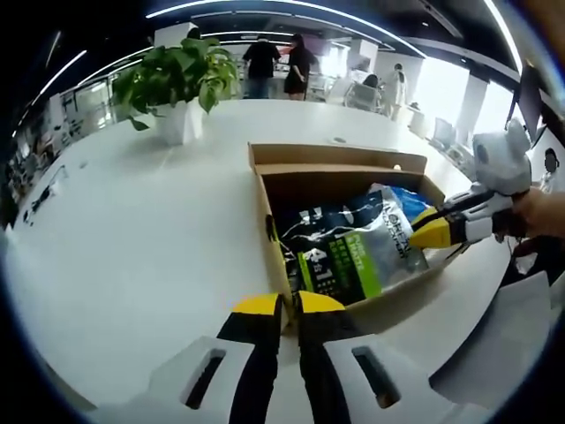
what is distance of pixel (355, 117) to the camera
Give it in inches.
~33.3 in
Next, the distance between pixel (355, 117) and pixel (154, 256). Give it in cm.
~100.0 cm
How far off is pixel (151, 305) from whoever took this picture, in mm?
~156 mm
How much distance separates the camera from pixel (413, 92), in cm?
~351.2 cm
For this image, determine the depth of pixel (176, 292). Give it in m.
~0.177 m
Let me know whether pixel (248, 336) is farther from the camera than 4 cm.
yes
